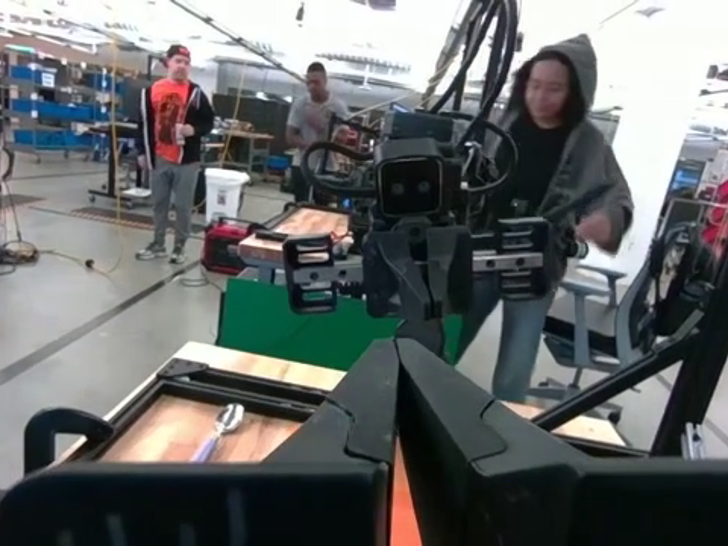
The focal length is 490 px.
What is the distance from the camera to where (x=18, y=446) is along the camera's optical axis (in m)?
1.789

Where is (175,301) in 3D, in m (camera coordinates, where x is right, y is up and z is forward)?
(-1.325, -0.197, 3.410)

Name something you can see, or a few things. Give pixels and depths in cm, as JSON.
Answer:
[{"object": "silver spoon", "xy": [217, 433], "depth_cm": 65.4}]

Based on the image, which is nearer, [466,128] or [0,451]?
[466,128]

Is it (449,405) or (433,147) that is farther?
(433,147)

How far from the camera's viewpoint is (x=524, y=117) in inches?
59.72

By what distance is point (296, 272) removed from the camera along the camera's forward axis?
352 millimetres

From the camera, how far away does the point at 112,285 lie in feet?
11.398

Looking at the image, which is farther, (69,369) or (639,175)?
(639,175)

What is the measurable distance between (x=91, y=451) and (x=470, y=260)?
506 mm

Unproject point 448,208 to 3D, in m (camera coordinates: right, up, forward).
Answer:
(0.061, 0.047, 0.359)

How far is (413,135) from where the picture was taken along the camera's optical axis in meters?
0.394

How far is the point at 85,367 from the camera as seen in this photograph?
2396 mm

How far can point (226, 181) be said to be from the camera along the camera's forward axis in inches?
192.03

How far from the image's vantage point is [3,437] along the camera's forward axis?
5.972 ft

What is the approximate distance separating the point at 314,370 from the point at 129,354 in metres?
2.123

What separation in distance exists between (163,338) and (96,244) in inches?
83.09

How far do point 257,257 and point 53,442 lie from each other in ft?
3.945
